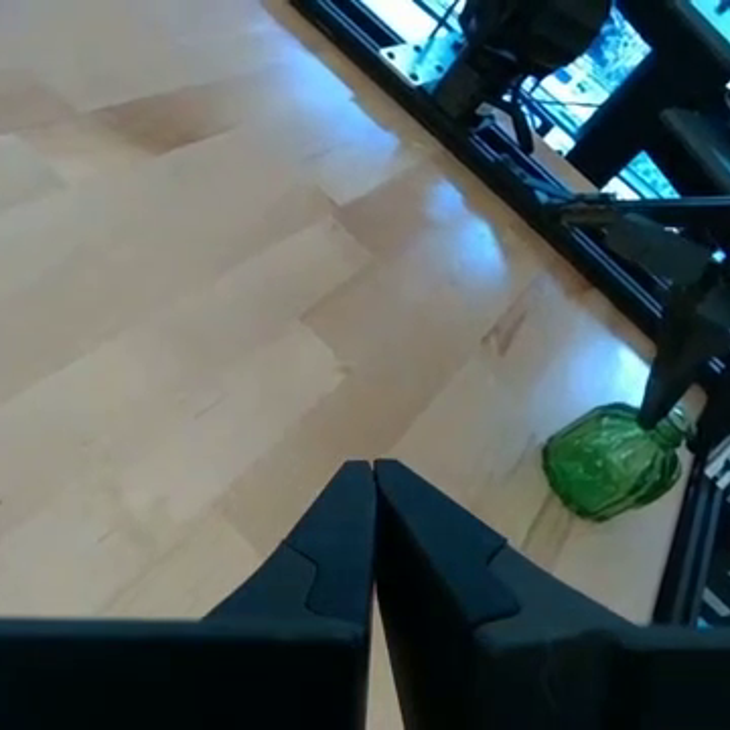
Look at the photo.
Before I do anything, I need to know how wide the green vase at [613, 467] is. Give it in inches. 3.3 in
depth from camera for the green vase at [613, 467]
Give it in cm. 39.4 cm
